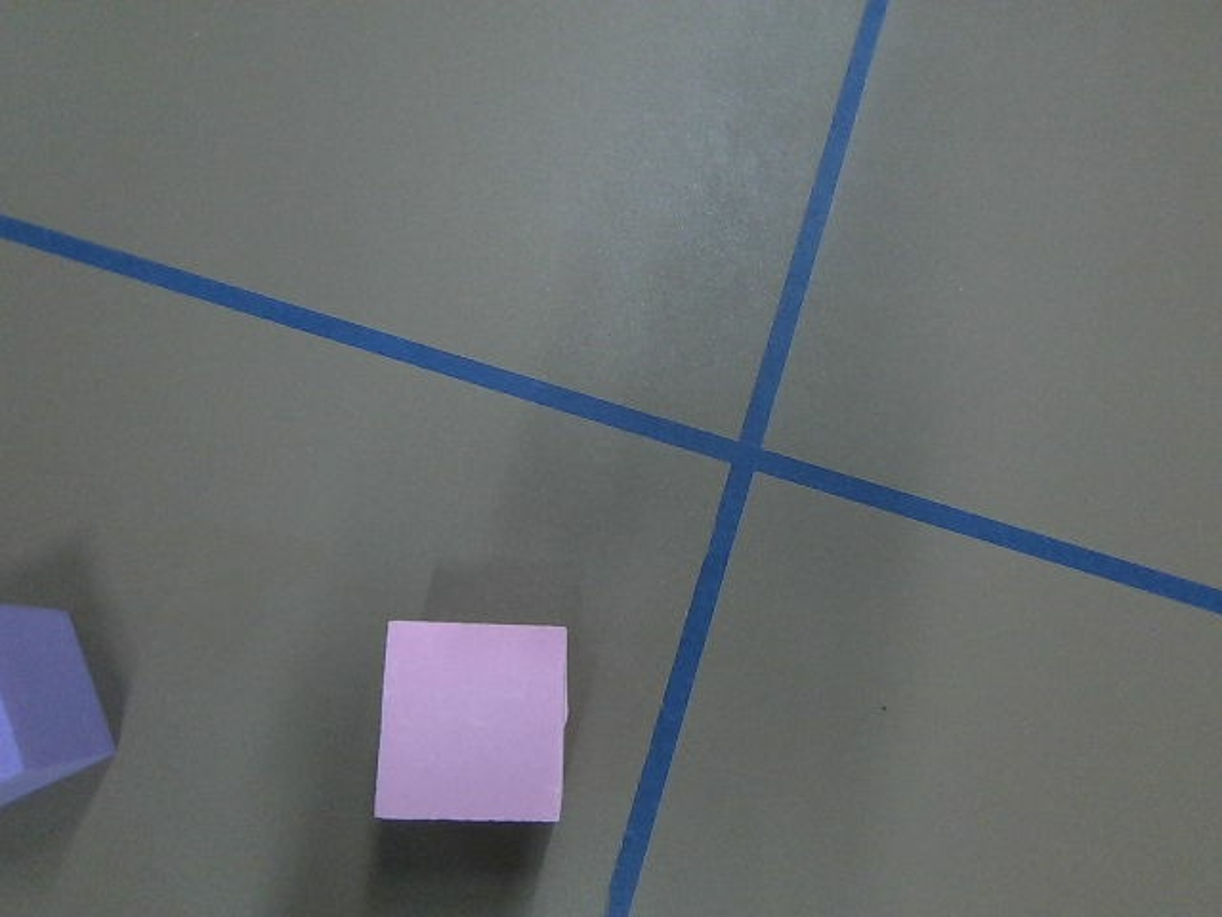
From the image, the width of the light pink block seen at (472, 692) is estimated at 6.0 cm.
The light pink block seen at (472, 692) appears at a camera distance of 29.4 cm.
